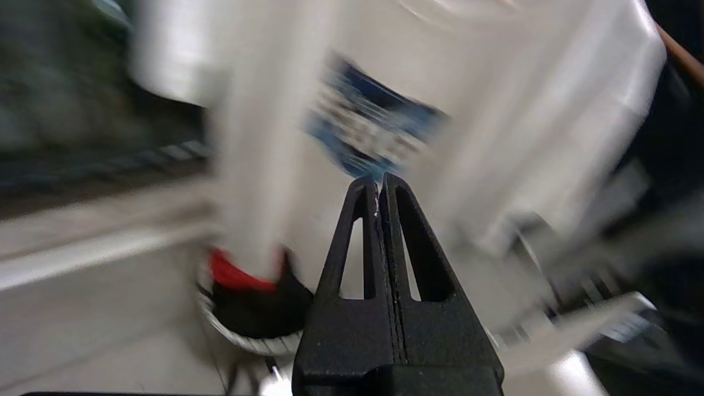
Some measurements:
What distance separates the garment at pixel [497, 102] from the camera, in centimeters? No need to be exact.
Close to 40 cm.
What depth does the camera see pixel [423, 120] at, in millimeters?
Maybe 435 mm.
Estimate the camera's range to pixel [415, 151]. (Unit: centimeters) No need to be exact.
Around 46 cm.
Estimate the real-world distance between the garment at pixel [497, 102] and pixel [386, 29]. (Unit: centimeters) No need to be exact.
Roughly 14 cm in a straight line.
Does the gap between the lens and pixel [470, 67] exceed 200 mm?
Yes
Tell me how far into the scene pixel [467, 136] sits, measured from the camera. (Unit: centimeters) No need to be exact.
The depth is 44 cm.
